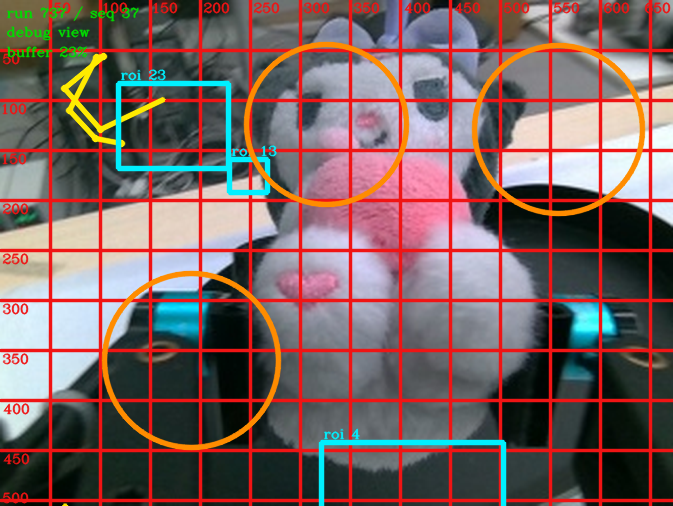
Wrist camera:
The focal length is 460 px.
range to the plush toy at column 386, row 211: 0.070 m.
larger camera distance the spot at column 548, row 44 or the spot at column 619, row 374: The spot at column 548, row 44.
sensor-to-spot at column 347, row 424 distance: 0.071 m.
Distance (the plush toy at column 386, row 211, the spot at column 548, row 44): 2.545 m.
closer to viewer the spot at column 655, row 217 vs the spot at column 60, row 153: The spot at column 655, row 217.
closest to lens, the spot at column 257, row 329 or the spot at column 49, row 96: The spot at column 257, row 329.
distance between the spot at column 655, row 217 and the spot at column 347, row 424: 0.270 m.
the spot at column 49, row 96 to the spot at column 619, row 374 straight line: 1.449 m.
